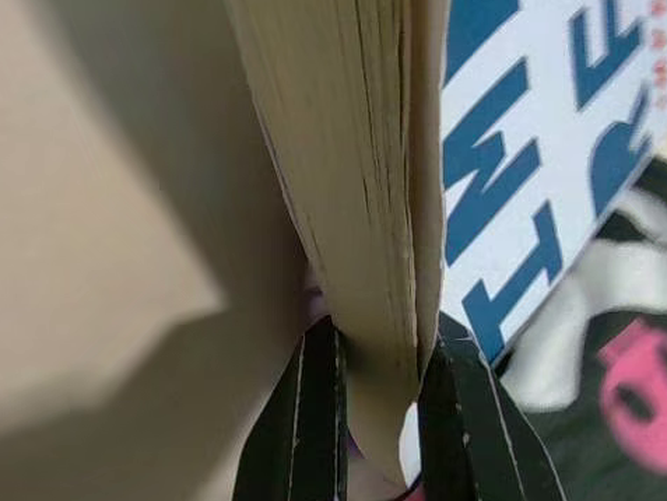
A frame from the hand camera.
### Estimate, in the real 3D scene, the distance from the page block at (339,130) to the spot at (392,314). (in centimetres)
I'd say 2.8 centimetres.

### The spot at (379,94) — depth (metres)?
Its depth is about 0.062 metres.

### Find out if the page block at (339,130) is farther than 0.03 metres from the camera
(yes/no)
yes

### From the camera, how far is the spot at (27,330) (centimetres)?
8.4 centimetres from the camera.

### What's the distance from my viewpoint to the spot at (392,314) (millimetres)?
Close to 80 millimetres.

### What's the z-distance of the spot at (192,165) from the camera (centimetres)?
Roughly 9.7 centimetres.

